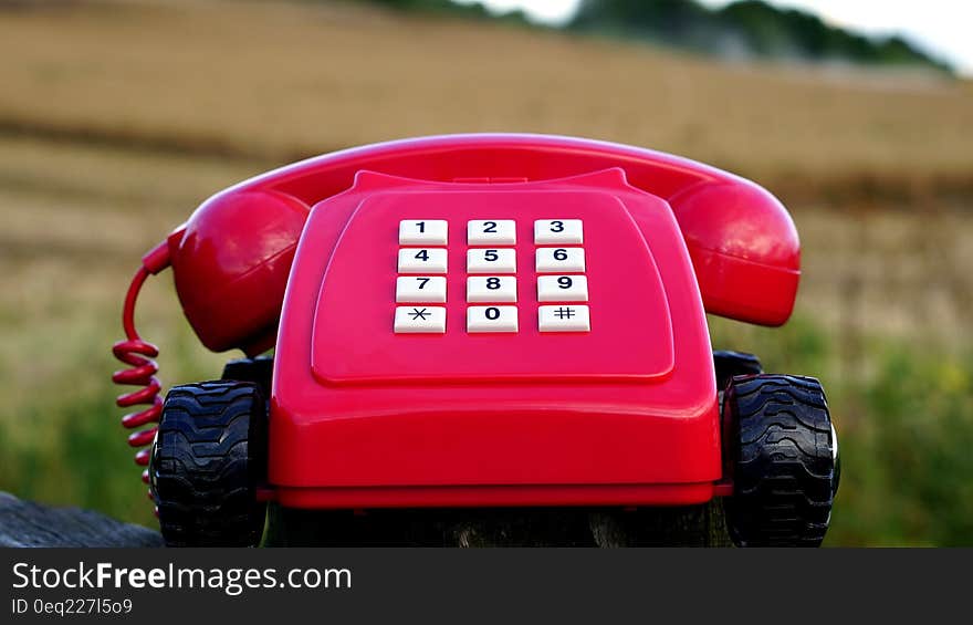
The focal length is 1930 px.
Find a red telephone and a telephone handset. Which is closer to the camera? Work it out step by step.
Red telephone: pixel (480, 334), depth: about 56.1 cm
Telephone handset: pixel (530, 167), depth: about 66.6 cm
Comparison: 56.1 < 66.6
Closer to the camera: red telephone
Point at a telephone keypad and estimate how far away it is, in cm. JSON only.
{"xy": [492, 277], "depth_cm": 58.0}
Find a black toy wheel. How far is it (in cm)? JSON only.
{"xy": [778, 461], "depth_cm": 55.7}
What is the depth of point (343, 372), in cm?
55.3
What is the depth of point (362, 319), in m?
0.567
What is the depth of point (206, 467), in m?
0.556
